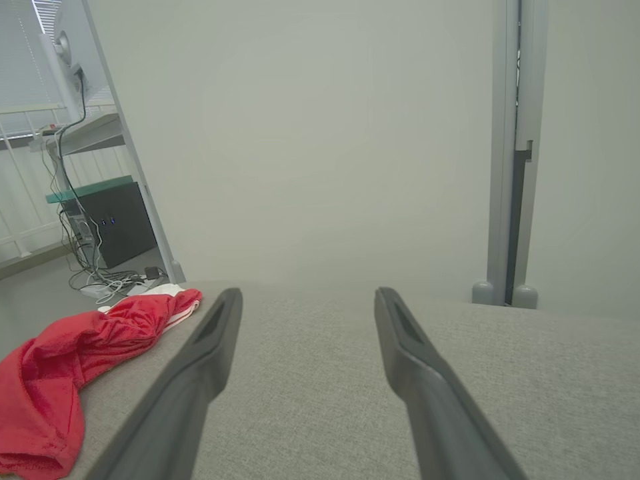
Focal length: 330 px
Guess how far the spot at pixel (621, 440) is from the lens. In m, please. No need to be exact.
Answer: 0.19
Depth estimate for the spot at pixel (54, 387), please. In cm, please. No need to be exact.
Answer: 27
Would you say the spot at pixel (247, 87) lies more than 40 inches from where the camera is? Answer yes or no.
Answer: No
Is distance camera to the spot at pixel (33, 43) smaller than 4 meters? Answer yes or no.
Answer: Yes
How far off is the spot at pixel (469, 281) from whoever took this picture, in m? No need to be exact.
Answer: 0.67
